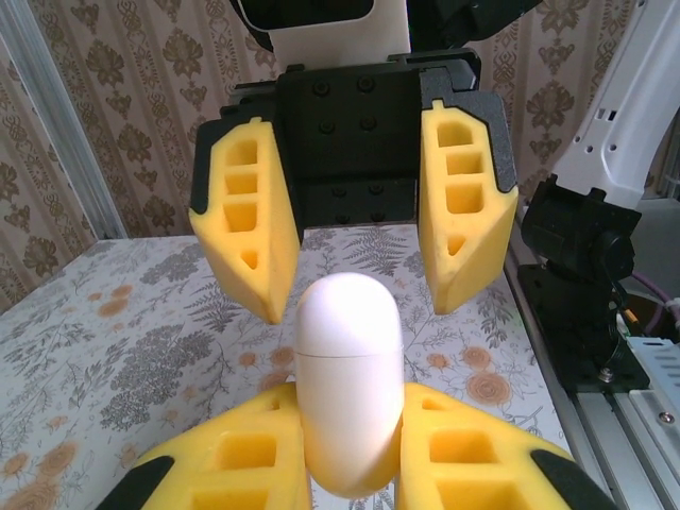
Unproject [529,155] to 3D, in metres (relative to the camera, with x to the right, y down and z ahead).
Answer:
(0.301, -0.162, 0.666)

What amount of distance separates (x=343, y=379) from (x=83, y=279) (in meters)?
0.718

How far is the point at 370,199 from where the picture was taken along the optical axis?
0.180 m

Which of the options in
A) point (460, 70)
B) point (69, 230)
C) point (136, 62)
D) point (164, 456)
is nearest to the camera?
point (164, 456)

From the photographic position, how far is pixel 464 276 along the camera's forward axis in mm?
113

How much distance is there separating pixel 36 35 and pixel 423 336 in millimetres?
765

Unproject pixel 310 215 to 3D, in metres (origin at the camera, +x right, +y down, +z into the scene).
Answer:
(-0.015, -0.018, 0.186)

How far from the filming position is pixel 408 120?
0.157m

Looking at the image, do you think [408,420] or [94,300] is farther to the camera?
[94,300]

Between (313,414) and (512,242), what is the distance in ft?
1.902

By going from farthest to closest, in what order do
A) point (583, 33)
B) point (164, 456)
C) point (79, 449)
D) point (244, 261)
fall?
point (583, 33) → point (79, 449) → point (244, 261) → point (164, 456)

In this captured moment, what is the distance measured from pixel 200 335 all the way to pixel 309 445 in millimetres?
460

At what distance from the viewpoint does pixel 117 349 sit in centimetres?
49.5

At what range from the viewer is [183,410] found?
400 mm

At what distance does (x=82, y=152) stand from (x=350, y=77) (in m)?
0.787

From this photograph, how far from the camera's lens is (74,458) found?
0.367 m

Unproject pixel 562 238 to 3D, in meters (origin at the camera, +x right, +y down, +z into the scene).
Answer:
(0.194, -0.015, 0.365)

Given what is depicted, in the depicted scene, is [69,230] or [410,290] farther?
[69,230]

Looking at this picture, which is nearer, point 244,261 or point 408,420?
point 408,420

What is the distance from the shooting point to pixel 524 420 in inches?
13.65

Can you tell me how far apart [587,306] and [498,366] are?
0.105 meters

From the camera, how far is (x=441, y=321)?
0.467 metres

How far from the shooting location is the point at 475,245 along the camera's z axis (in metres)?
0.112
